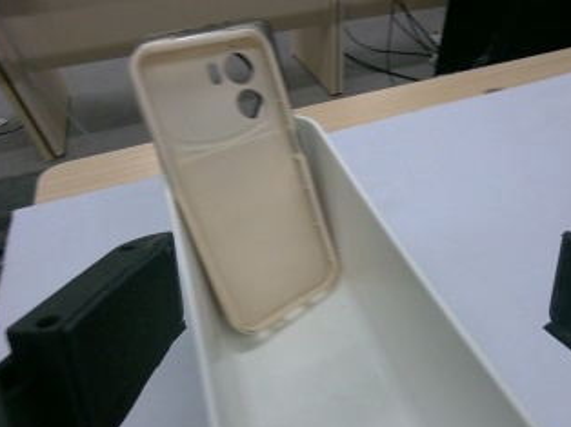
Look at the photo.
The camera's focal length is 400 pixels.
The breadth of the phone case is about 3 inches.
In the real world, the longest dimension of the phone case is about 7 inches.
